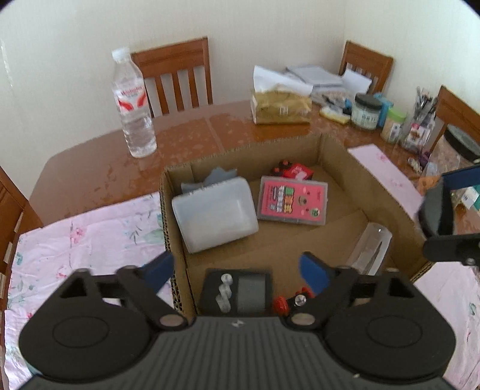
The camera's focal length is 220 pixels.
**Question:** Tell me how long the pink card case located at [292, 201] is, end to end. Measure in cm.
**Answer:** about 8.7 cm

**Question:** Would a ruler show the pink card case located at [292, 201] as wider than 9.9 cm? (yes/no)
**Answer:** no

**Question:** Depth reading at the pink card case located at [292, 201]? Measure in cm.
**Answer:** about 27.1 cm

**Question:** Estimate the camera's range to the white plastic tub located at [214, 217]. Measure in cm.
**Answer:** about 23.1 cm

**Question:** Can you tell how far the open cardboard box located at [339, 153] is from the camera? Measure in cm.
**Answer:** about 29.3 cm

